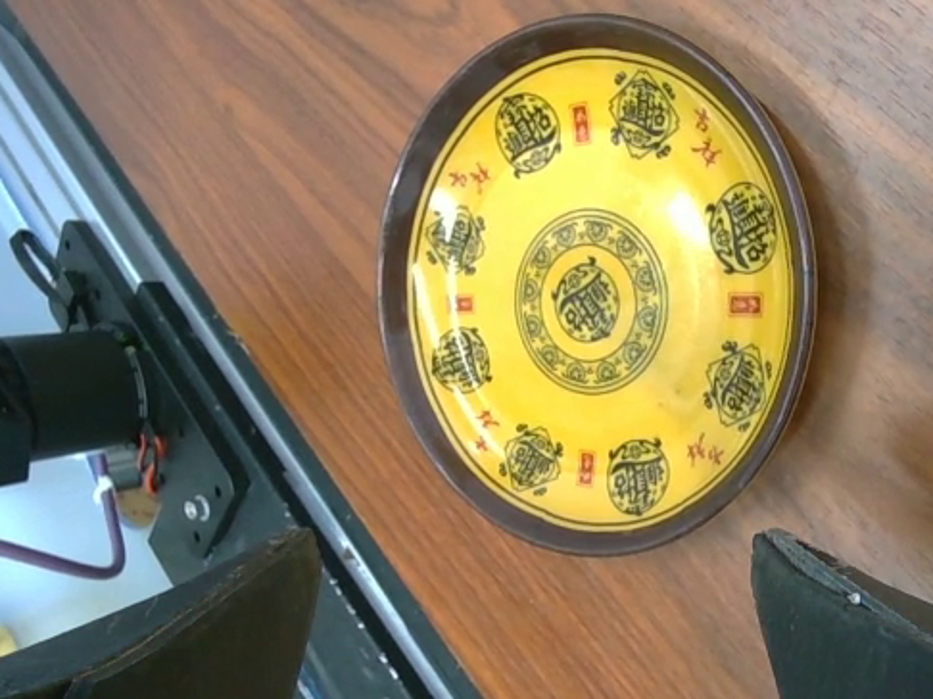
The fingertips would draw level with the half-hidden yellow plate seen at (x=596, y=287) after a forward move of 10.0 cm.
With the gripper as reference, the half-hidden yellow plate seen at (x=596, y=287) sits to the right.
